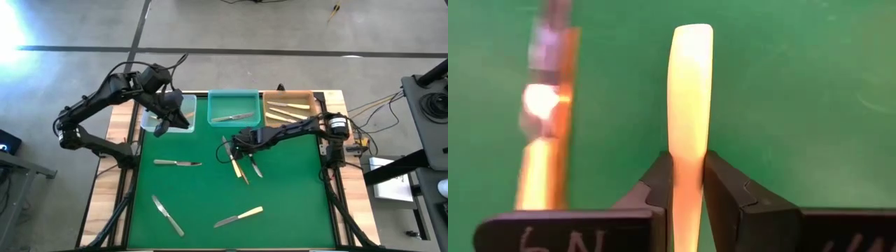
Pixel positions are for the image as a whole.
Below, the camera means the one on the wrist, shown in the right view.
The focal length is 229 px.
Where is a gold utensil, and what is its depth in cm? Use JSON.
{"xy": [545, 120], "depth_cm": 13.1}
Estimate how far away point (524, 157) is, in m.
0.13
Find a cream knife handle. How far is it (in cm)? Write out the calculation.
Position in the image: (688, 90)
Edge pixels: (667, 137), (707, 137)
Apparent size = 707 - 667 = 40 px
Physical size ≈ 1.9 cm
Depth = focal length · physical size / apparent size = 229 · 1.9 / 40 = 10.9 cm
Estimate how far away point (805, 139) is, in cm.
12.4
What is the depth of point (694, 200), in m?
0.10
